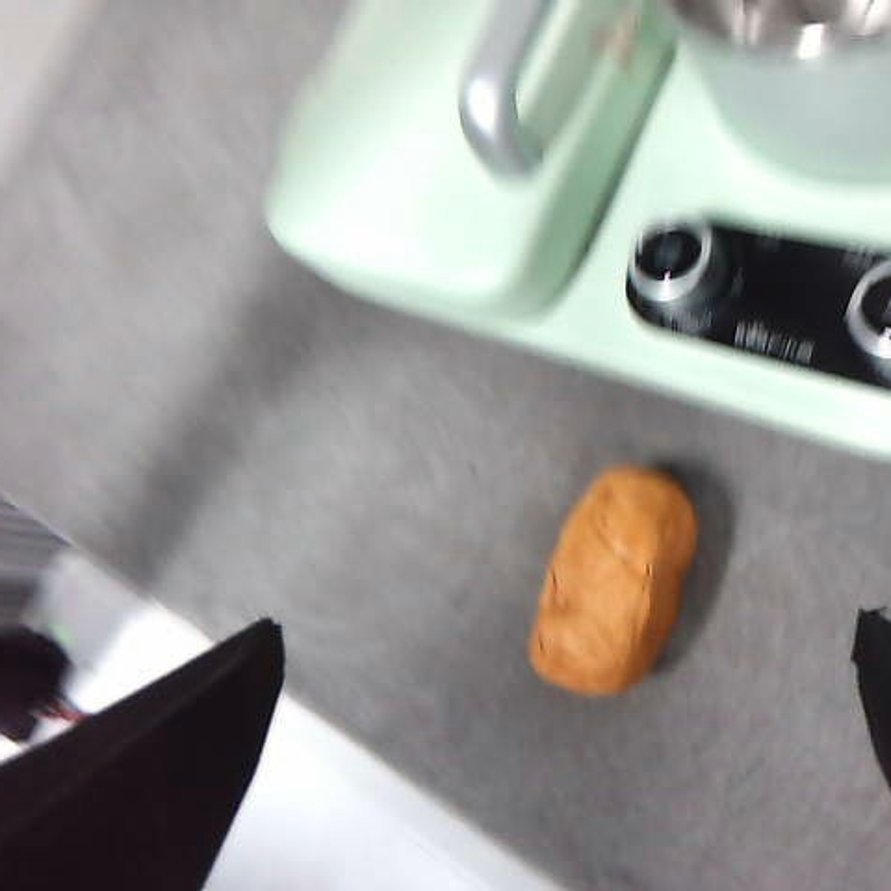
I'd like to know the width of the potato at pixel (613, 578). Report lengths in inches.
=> 2.2 in.
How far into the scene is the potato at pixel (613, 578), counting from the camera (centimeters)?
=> 31.6 cm.
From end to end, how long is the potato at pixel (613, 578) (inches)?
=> 3.7 in.
